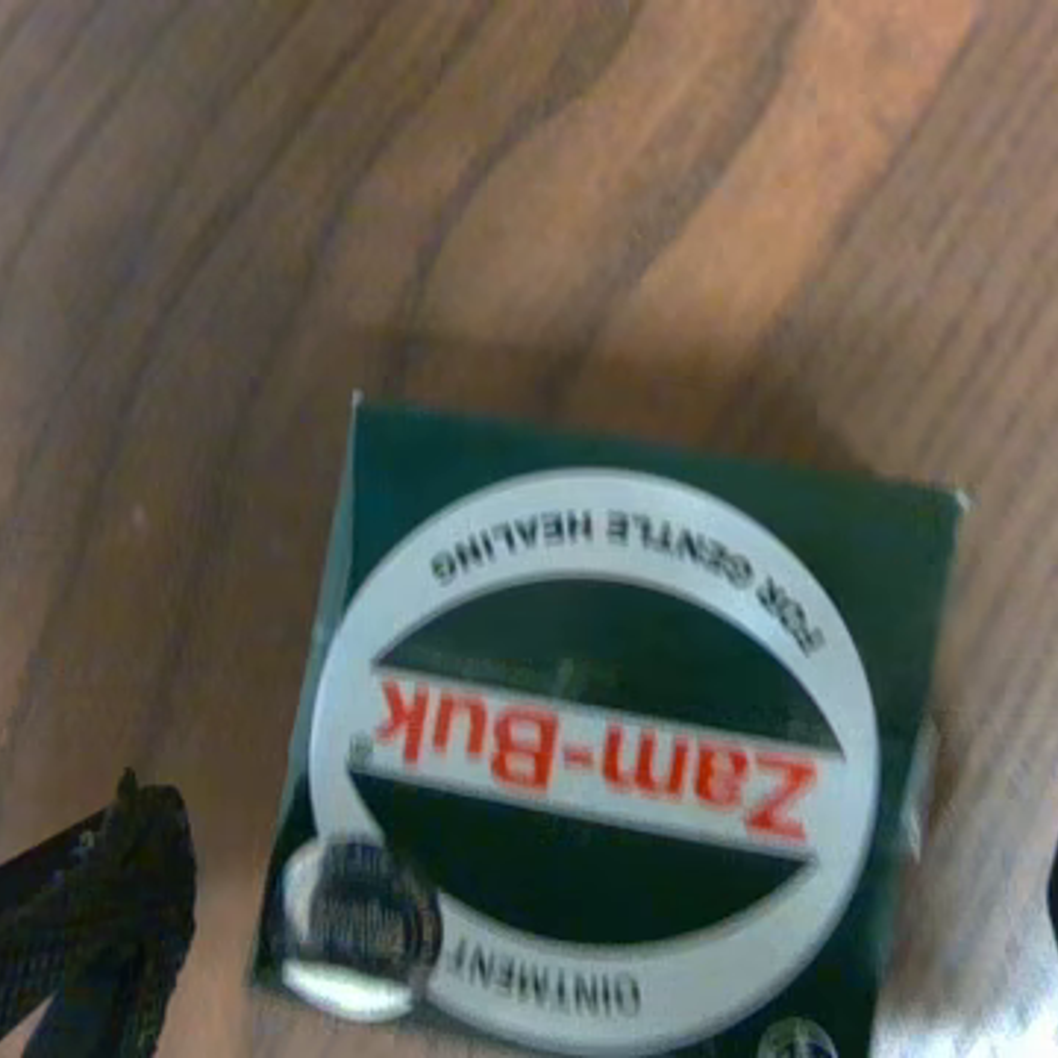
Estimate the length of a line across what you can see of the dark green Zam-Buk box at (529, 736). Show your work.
Real size ≈ 6.0 cm
Edge pixels: (303, 702), (913, 796)
Size in the image = √((913 − 303)² + (796 − 702)²) = 617 px
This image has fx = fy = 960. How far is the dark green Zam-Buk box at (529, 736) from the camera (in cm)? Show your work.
Depth = focal length × real size ÷ size in the image = 960 × 6.0 ÷ 617 = 9.3 cm
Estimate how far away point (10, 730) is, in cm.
12.5
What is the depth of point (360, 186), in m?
0.12
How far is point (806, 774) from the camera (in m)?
0.09
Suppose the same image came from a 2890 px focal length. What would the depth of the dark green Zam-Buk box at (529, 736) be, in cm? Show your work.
Depth = focal length × real size ÷ size in the image = 2890 × 6.0 ÷ 617 = 28.1 cm
